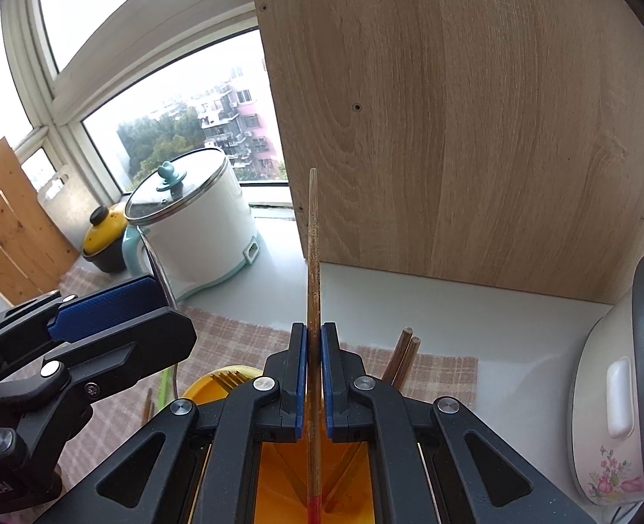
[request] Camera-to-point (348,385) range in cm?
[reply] 7.9 centimetres.
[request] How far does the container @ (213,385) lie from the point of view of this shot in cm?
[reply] 14.8 centimetres.
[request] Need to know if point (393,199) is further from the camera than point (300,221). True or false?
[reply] False.
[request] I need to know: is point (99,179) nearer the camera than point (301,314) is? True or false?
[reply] False.
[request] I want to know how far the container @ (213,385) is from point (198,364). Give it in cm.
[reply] 17.8 centimetres.
